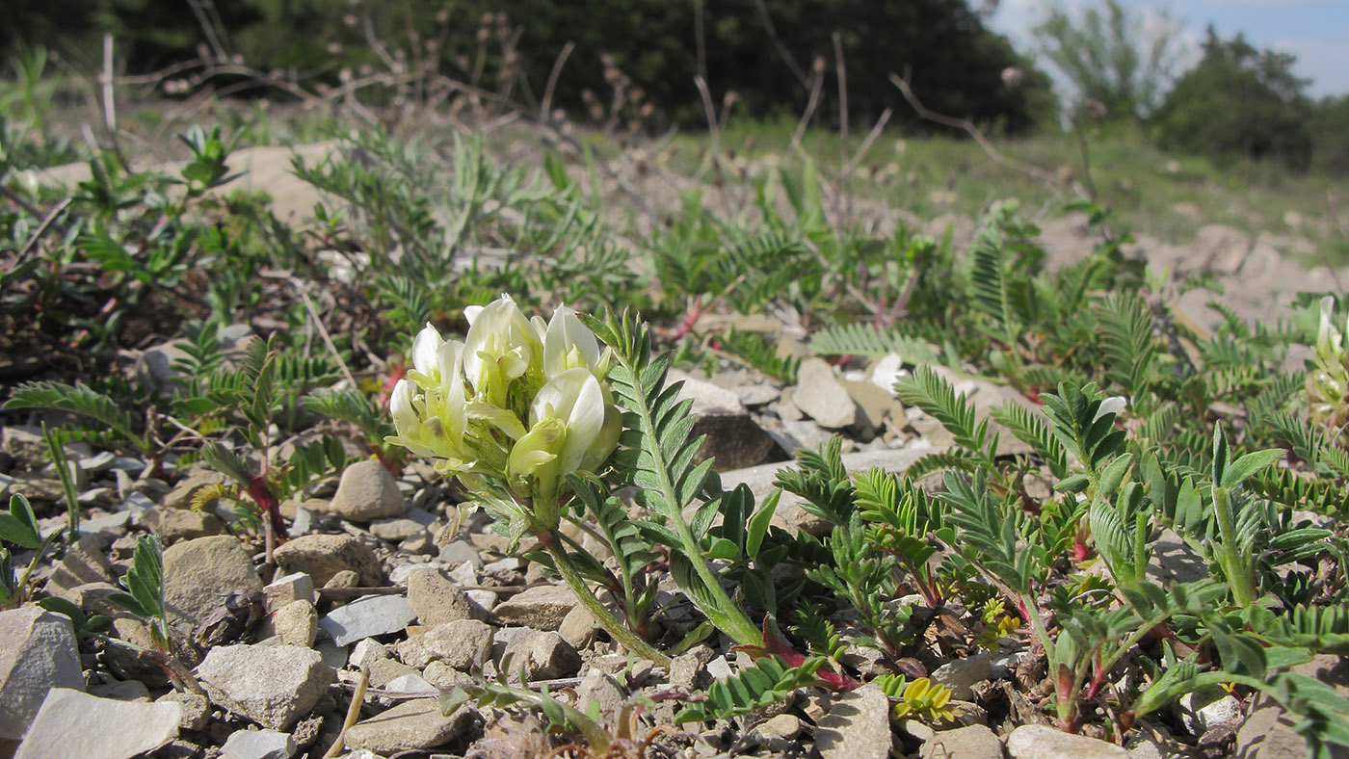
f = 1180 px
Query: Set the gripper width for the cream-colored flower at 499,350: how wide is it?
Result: 1.7 cm
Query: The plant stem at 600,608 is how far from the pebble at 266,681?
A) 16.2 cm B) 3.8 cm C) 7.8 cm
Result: C) 7.8 cm
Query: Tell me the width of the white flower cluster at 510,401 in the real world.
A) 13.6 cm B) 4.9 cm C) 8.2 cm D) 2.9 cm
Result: B) 4.9 cm
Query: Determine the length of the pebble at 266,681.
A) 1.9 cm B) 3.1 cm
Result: B) 3.1 cm
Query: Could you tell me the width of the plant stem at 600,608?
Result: 0.3 cm
